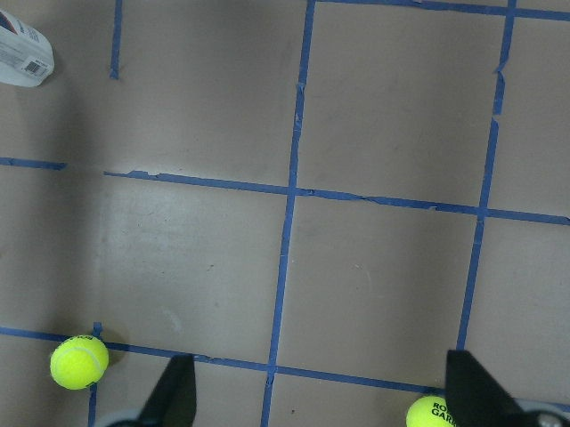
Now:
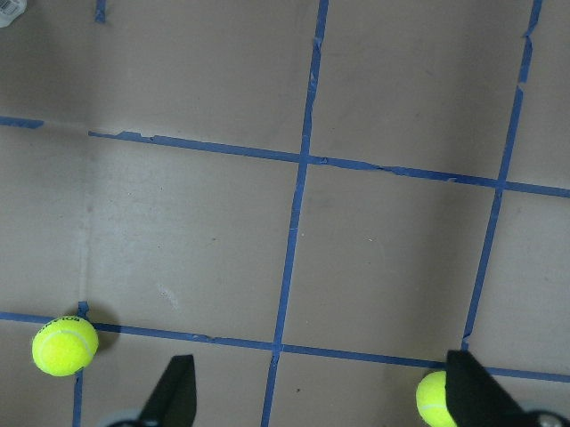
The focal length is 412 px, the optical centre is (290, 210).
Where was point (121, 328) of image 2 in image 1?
[130, 347]
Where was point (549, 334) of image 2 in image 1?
[544, 360]
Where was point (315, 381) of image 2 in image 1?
[309, 403]
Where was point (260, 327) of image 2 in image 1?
[255, 349]
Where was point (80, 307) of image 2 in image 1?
[95, 327]
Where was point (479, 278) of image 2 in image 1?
[466, 304]
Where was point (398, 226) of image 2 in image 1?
[383, 252]
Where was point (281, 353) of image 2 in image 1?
[276, 374]
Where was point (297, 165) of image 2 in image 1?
[285, 196]
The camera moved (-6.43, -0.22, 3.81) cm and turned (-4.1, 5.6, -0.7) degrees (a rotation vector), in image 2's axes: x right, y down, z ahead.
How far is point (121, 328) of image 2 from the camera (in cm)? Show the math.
Same point in image 1: (130, 347)
Lens distortion: small
Without the rotation = (130, 347) rotated by (4.1, -5.6, 0.7) degrees = (84, 318)
Disparity in x = 84 - 121 = -37 px
Pixels from centre = 84 - 290 = -206 px
Depth = (focal length · move right - pixels from centre · move ahead) / disparity = (412 · (-6.43) - (-206) · 3.81) / (-37) = (-2649.16 - (-784.86)) / (-37) = -1864.3 / (-37) = 50.4 cm
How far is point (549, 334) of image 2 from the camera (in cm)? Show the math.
Same point in image 1: (544, 360)
Lens distortion: small
Without the rotation = (544, 360) rotated by (4.1, -5.6, 0.7) degrees = (485, 323)
Disparity in x = 485 - 549 = -64 px
Pixels from centre = 485 - 290 = 195 px
Depth = (focal length · move right - pixels from centre · move ahead) / disparity = (412 · (-6.43) - 195 · 3.81) / (-64) = (-2649.16 - 742.95) / (-64) = -3392.11 / (-64) = 53.0 cm
